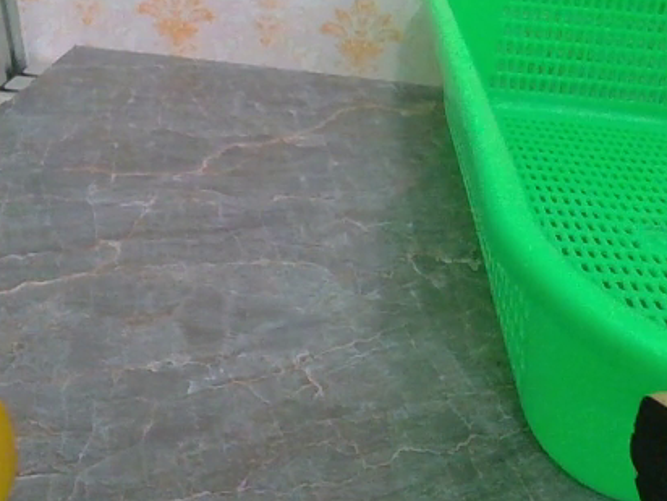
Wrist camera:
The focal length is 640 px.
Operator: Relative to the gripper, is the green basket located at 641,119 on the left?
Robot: No
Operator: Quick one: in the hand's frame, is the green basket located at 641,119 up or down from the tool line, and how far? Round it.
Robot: The gripper's vertical error to the green basket located at 641,119, expressed in its own frame, is 8 centimeters down.
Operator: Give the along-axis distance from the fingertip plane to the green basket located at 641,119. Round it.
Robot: For the fingertips to be even with the green basket located at 641,119, the arm must advance 37 centimeters.
